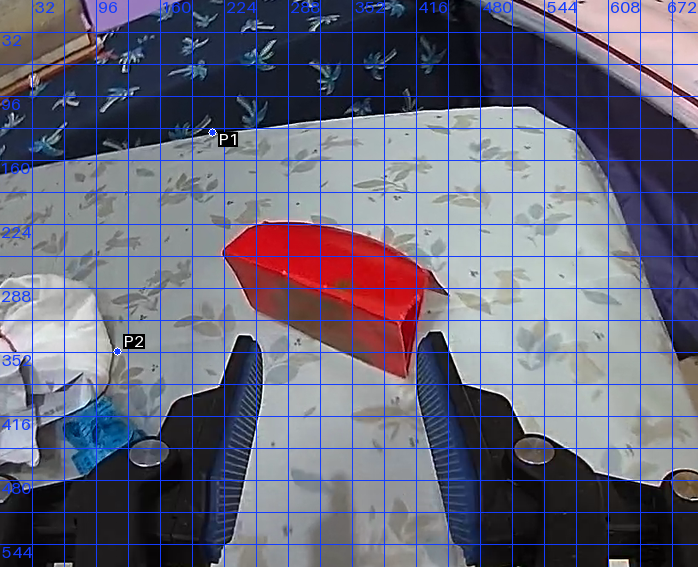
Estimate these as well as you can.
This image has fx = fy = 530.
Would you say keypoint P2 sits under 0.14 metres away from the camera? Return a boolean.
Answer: false
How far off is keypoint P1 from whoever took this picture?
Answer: 0.596 metres
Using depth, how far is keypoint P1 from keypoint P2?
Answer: 0.395 metres
